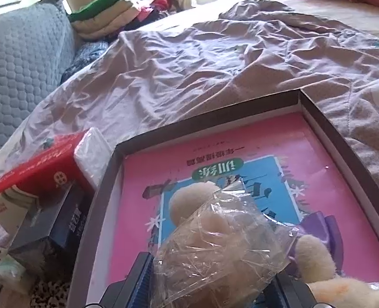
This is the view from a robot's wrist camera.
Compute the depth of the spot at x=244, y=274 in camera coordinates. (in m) 0.086 m
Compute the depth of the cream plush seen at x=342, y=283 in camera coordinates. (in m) 0.080 m
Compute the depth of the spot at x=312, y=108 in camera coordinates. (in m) 0.245 m
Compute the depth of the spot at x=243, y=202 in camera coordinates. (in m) 0.104 m
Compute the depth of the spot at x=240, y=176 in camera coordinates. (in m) 0.238 m
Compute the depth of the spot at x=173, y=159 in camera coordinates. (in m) 0.292 m
